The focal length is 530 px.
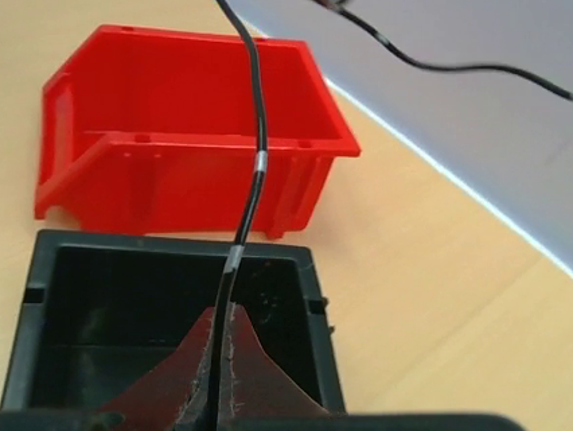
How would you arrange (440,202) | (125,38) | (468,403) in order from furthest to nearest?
1. (440,202)
2. (125,38)
3. (468,403)

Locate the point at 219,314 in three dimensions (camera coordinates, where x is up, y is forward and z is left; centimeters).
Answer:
(-2.5, 13.3, 1.7)

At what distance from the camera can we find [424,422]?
33mm

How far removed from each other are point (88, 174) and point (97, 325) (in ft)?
0.253

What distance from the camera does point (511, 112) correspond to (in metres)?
0.405

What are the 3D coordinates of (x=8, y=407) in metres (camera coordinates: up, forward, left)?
(-0.061, 0.158, 0.088)

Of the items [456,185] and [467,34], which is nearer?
[467,34]

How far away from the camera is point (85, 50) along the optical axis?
333 millimetres

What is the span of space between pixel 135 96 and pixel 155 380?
1.004 ft

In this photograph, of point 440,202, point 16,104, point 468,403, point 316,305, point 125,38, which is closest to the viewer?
point 316,305

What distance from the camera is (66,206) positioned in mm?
285

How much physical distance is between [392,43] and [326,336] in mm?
319

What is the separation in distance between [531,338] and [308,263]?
0.631ft

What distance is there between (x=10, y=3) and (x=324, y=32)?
0.291 m

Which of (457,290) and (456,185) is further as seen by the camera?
(456,185)

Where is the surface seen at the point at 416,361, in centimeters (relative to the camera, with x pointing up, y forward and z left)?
(-8.5, 31.0, -7.5)

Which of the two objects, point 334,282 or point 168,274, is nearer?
point 168,274

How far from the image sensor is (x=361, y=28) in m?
0.476

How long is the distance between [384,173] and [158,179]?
8.22 inches

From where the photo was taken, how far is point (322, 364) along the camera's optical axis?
20.2 centimetres

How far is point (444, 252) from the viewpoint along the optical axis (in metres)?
0.384

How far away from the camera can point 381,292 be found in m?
0.341

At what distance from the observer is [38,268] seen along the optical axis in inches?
7.74
